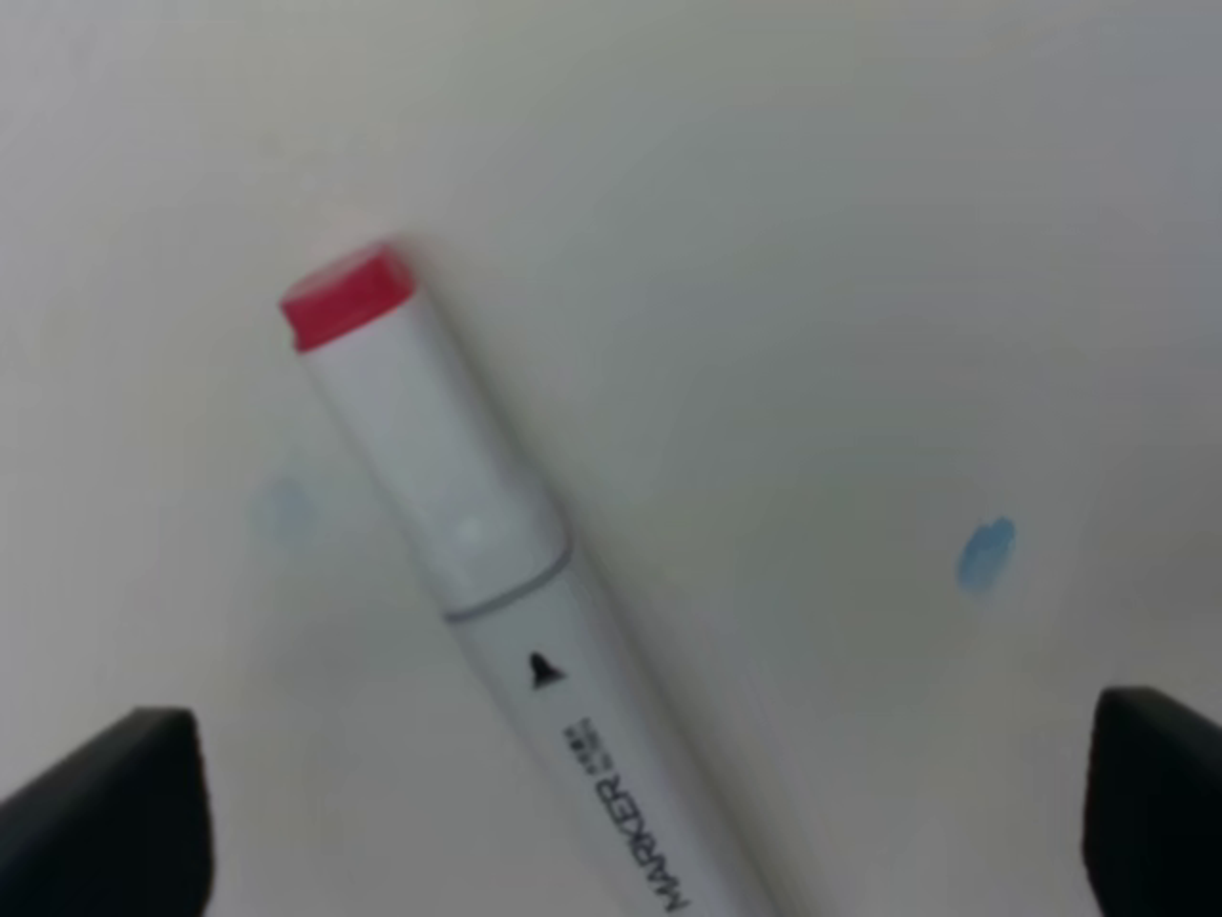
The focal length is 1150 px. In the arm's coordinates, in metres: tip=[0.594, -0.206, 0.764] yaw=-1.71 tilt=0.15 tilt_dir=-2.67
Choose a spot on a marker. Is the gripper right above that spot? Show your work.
Marker: at (527, 612)
Going straight down, the gripper lands at: (621, 577)
Gap right in the picture ≈ -0.012 m
Gap up in the picture ≈ 0.001 m
Picture right, in the arm's axes = (cos(yaw), sin(yaw)) = (cos(-1.71), sin(-1.71)) = (-0.139, -0.990)
Picture up, in the arm's axes = (-sin(yaw), cos(yaw)) = (0.990, -0.139)
Move = gap right * picture right + gap up * picture up = -0.012 * (-0.139, -0.990) + 0.001 * (0.990, -0.139) = (0.003, 0.012) m
New position = tip + move = (0.594, -0.206) + (0.003, 0.012) = (0.597, -0.194) m
Distance to move = sqrt(0.003^2 + 0.012^2) = 0.012 m
Lined up (within 0.02 m)? 0.012 < 0.02, so yes
